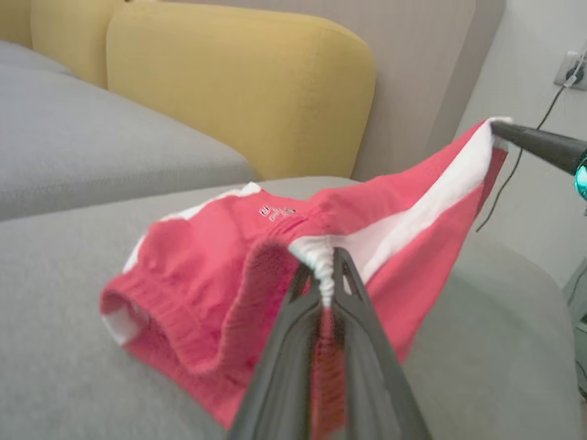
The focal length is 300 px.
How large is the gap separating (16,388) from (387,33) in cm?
98.4

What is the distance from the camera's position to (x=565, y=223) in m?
0.791

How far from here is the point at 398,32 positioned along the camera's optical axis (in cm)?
79.6

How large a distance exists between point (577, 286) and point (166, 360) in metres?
0.956

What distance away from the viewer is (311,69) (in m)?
0.673

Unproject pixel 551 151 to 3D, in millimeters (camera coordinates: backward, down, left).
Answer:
(-219, -56, -208)

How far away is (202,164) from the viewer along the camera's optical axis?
64.0 centimetres

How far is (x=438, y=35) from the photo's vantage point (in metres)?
0.732

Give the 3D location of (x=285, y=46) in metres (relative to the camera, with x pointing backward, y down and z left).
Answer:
(-0.692, -0.393, 0.016)

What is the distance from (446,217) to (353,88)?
0.667 metres

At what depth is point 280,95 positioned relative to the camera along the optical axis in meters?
0.715

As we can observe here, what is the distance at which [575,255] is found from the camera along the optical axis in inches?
30.80

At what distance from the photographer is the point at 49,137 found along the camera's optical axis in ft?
1.716

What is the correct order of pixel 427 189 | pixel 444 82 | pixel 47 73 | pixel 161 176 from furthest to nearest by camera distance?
pixel 47 73
pixel 444 82
pixel 161 176
pixel 427 189

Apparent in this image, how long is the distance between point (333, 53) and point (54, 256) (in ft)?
2.165

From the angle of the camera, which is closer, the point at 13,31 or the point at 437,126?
the point at 437,126

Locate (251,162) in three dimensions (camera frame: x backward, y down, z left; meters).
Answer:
(-0.811, -0.151, 0.108)

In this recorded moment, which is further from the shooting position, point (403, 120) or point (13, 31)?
point (13, 31)

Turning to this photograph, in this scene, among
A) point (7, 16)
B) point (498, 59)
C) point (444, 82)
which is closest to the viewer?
point (444, 82)

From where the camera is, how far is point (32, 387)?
14.4 centimetres

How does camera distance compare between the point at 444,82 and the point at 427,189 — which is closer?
the point at 427,189

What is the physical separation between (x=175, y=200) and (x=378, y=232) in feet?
0.934

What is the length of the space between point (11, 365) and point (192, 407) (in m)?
0.092
